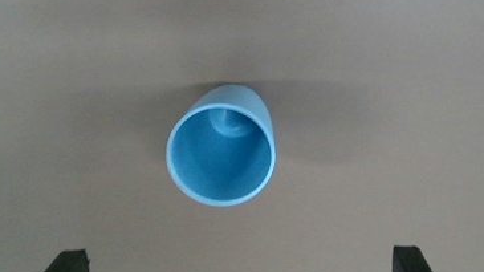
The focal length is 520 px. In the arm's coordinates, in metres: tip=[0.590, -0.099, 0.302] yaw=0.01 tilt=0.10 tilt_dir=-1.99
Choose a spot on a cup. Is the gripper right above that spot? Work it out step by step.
Cup: at (223, 147)
Going straight down, the gripper lands at: (274, 66)
Gap right in the image ≈ -0.046 m
Gap up in the image ≈ -0.072 m
Image right, in the arm's axes = (cos(yaw), sin(yaw)) = (cos(0.01), sin(0.01)) = (1.000, 0.010)
Image up, in the arm's axes = (-sin(yaw), cos(yaw)) = (-0.010, 1.000)
Move = gap right · image right + gap up · image up = -0.046 · (1.000, 0.010) + (-0.072) · (-0.010, 1.000) = (-0.045, -0.072) m
Target = tip + move = (0.590, -0.099) + (-0.045, -0.072) = (0.545, -0.171) m
Distance to move = √((-0.045)² + (-0.072)²) = 0.085 m
Lined up (within 0.02 m)? 0.085 ≥ 0.02, so no
